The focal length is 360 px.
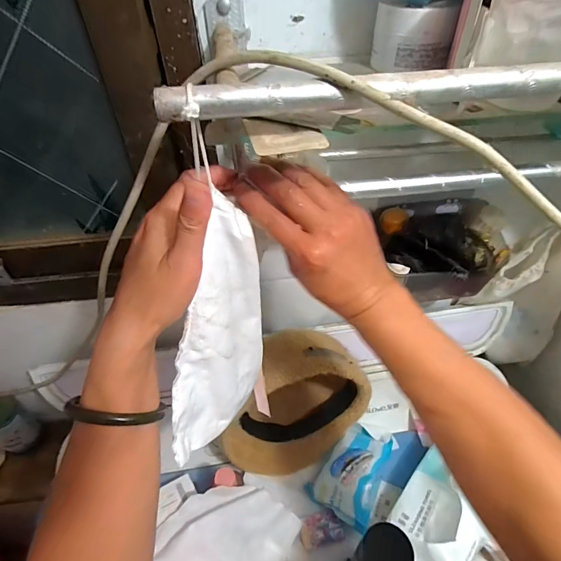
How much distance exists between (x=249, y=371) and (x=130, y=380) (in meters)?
0.147

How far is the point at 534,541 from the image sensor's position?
208mm

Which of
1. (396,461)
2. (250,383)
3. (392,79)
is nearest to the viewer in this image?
(392,79)

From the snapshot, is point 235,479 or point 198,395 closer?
point 198,395

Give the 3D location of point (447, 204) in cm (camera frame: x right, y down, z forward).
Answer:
(23.5, -10.6, 50.4)

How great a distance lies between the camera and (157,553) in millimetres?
464

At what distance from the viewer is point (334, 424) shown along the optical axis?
59.0 centimetres

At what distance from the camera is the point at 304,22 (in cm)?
34.6

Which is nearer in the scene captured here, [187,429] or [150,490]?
[150,490]

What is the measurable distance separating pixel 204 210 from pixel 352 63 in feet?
0.854

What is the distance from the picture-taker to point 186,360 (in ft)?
0.976

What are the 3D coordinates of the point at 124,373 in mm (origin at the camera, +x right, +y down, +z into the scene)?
(-106, 64, 244)

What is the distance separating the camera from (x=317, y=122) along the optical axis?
24.6cm

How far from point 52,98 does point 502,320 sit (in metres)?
0.763

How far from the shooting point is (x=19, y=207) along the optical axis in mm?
457

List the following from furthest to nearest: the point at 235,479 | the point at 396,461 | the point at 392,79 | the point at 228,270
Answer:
the point at 396,461, the point at 235,479, the point at 228,270, the point at 392,79

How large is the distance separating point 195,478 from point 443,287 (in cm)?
48.8

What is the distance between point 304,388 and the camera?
60.2cm

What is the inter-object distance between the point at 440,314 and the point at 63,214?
2.061 ft

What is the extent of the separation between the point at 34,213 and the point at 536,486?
0.576m

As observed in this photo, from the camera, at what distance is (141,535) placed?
28.1cm

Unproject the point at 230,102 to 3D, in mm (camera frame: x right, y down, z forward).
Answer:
(-29, -105, 212)

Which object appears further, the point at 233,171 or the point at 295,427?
the point at 295,427
